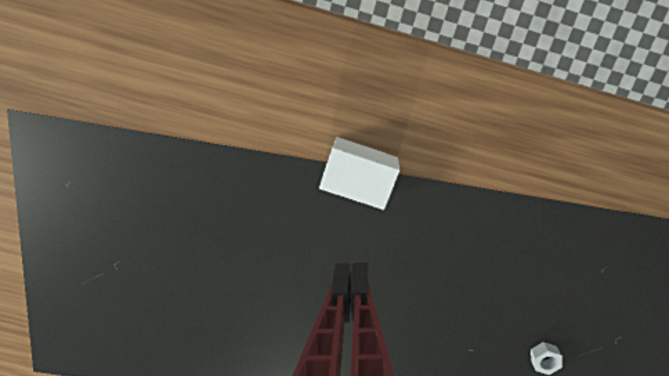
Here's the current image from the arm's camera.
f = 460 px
Which is closer to where the photo was taken from, the block @ (360, 173) or the nut @ (549, 362)?
=> block
What distance separates the nut @ (549, 362) from the block @ (360, 173) (mm)?
=> 214
Compute the depth of pixel (440, 155) in camera coordinates. Report lengths in mm.
=> 290
